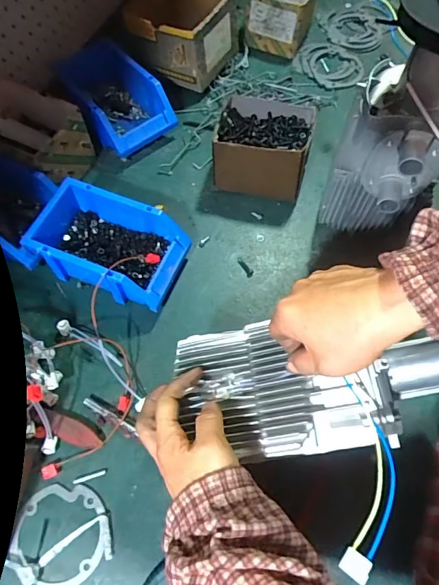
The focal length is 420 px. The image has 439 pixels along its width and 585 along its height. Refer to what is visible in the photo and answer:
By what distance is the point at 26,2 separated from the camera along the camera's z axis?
0.632m

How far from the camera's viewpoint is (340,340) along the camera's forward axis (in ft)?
0.953

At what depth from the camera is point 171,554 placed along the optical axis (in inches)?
11.76

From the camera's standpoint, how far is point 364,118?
1.423ft

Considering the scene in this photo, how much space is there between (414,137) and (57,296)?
0.467 meters

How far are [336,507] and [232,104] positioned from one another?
1.801 ft

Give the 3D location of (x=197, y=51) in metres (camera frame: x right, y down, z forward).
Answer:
(-0.034, -0.385, 0.663)

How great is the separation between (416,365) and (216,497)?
8.30 inches

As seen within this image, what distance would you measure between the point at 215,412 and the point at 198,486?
0.060 metres

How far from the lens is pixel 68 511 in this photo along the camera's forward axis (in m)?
0.447

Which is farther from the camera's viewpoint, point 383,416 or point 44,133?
point 44,133

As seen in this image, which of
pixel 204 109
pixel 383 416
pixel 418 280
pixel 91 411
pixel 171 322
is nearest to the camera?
pixel 418 280

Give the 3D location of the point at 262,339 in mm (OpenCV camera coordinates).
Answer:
(41, 45, 395)

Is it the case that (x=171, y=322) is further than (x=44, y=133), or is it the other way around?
(x=44, y=133)

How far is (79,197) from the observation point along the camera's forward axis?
1.894 feet

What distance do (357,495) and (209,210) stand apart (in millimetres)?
425

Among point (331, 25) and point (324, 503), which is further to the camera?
point (331, 25)

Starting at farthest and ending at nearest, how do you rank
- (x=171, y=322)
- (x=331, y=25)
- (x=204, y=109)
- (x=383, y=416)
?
(x=331, y=25) > (x=204, y=109) > (x=171, y=322) > (x=383, y=416)

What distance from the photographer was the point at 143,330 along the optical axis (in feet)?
1.791

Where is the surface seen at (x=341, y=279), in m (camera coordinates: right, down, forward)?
(0.091, -0.010, 0.310)

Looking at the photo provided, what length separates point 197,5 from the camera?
75.8cm

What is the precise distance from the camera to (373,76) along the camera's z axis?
445 millimetres

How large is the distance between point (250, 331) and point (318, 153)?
1.391 ft
